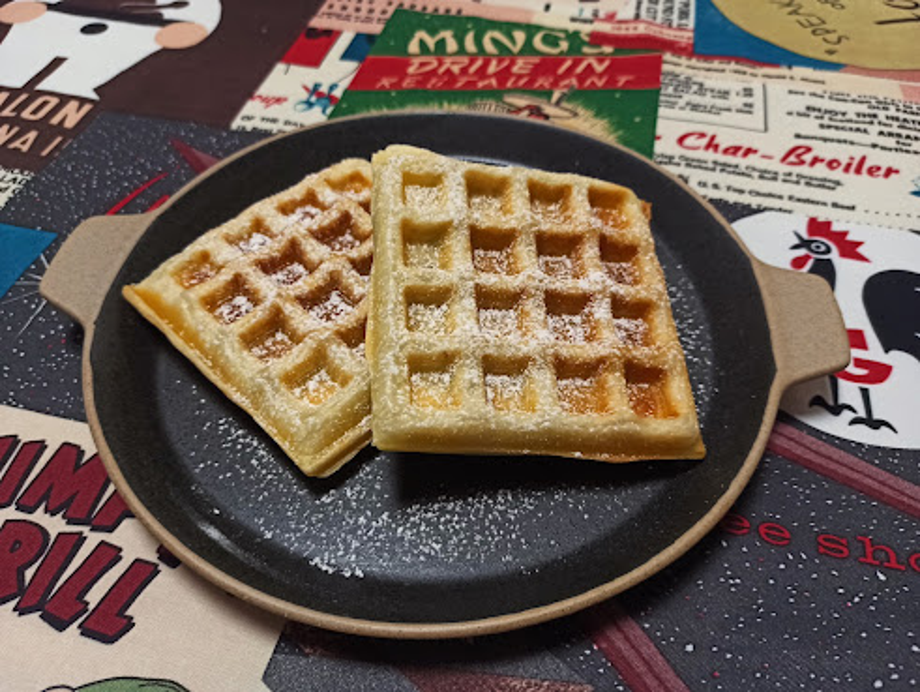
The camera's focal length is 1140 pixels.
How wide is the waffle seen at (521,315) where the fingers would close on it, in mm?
About 103 millimetres, judging by the image.

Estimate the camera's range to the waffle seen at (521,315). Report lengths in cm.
I'd say 35.7 centimetres.

